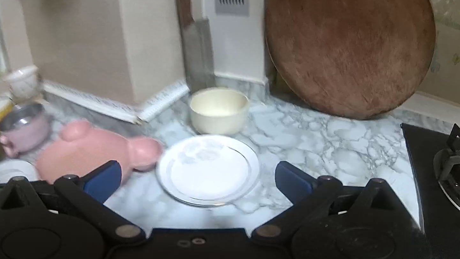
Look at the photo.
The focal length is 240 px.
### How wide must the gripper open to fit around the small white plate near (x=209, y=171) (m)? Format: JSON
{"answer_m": 0.163}

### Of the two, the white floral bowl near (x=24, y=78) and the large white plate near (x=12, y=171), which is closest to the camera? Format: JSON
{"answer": "large white plate"}

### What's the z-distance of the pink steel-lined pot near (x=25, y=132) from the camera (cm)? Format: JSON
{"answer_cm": 39.0}

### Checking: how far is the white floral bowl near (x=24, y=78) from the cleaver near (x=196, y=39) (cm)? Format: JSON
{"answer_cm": 46.0}

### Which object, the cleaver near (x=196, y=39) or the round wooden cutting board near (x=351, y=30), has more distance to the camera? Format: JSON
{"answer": "cleaver"}

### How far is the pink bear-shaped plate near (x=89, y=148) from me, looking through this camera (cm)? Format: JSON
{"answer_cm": 41.7}

